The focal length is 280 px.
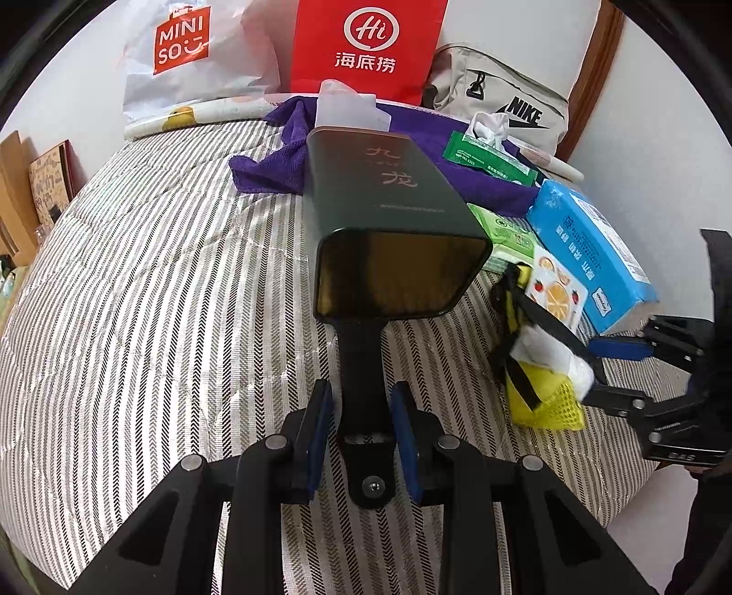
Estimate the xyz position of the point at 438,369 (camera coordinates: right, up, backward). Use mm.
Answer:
(41, -27, -144)

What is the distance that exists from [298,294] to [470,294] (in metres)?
0.111

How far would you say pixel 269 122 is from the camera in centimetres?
28.1

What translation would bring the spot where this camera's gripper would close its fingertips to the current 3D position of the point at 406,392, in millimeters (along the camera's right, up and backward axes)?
(19, 5, 20)

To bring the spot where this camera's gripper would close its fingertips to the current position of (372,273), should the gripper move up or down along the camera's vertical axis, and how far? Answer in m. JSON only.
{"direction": "up", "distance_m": 0.054}

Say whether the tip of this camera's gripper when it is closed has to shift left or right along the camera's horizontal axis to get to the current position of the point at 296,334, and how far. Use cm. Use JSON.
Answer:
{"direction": "left", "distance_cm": 3.3}

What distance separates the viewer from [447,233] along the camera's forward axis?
4.21 inches

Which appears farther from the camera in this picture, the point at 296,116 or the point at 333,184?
the point at 296,116

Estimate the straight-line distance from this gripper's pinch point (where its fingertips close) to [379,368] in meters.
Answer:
0.014

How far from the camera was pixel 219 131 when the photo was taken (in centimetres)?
27.2

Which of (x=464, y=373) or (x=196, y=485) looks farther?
(x=464, y=373)

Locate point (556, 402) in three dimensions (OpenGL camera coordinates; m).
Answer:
(0.104, -0.045, -0.119)

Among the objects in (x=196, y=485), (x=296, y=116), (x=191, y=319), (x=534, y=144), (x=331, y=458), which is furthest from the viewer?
(x=534, y=144)

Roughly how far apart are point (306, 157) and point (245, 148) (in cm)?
15.7

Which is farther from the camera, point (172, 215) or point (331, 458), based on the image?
point (172, 215)

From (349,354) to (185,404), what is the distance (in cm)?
8.5

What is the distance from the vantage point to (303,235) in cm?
18.2

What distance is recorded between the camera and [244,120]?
30.0 centimetres

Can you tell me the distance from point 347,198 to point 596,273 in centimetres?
22.0

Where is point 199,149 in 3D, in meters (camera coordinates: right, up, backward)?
(-0.185, 0.193, -0.240)

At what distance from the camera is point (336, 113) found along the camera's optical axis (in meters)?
0.237

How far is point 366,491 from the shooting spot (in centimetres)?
10.4

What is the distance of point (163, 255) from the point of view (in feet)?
0.501

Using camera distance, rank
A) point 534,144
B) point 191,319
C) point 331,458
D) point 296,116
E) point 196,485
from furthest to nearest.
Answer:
point 534,144 > point 296,116 > point 191,319 > point 331,458 > point 196,485

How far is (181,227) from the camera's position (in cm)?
17.0

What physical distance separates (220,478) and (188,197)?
0.222 metres

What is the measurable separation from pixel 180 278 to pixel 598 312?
0.319m
